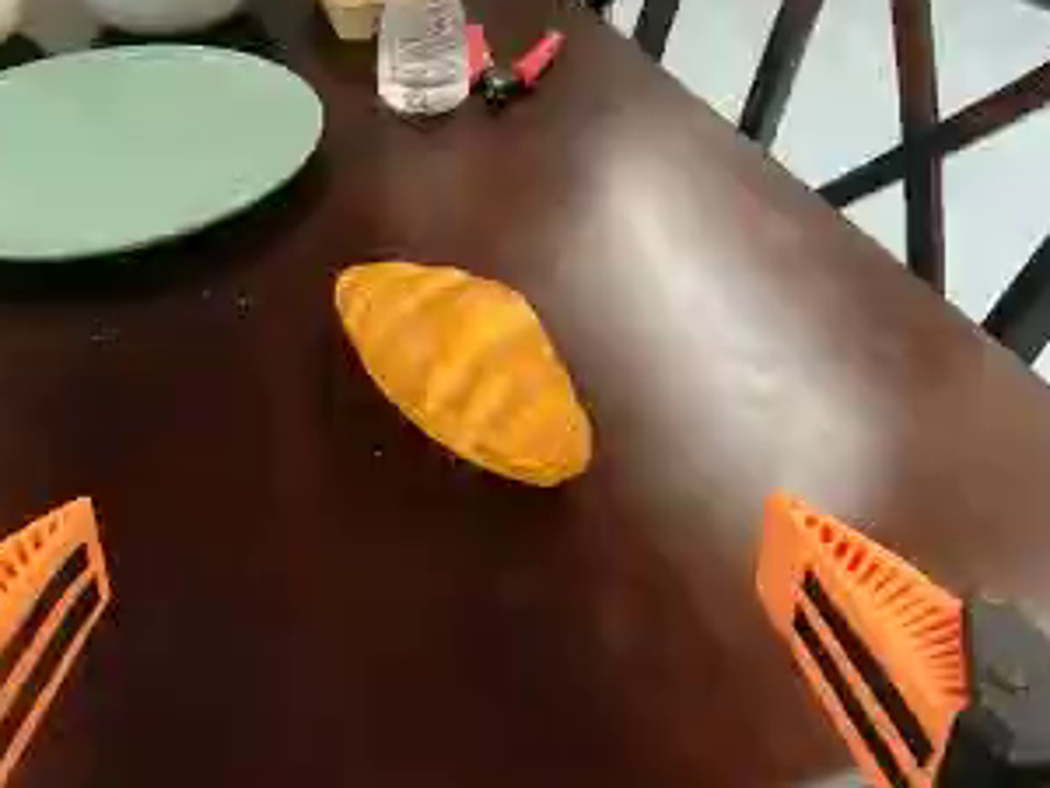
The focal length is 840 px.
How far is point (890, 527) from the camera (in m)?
0.294
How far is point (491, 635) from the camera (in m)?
0.265
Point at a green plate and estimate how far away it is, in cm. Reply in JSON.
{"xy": [99, 152], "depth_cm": 49.9}
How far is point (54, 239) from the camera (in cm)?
42.7
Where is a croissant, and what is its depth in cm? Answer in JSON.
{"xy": [456, 351], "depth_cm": 30.9}
